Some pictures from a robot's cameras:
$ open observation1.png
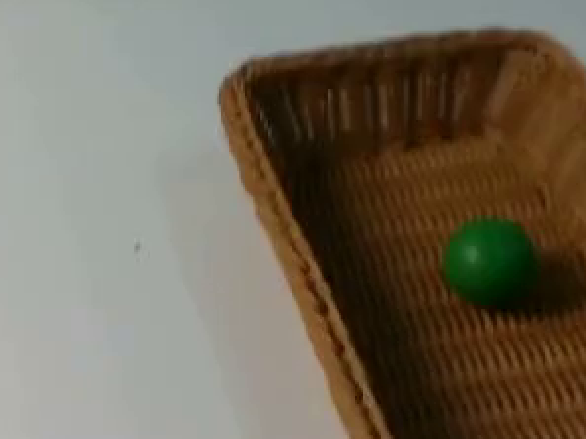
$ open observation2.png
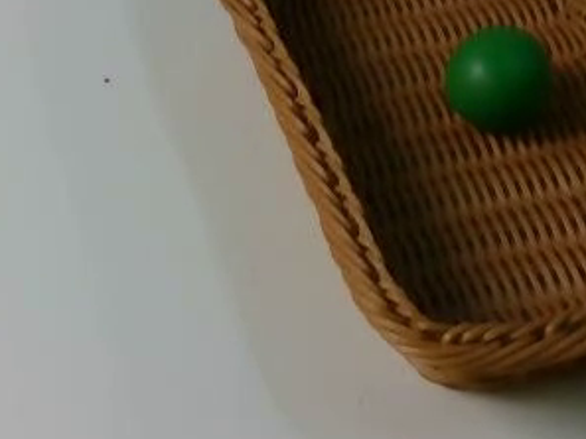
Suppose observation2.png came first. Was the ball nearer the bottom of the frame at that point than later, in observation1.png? No.
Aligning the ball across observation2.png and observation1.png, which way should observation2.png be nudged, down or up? Down.
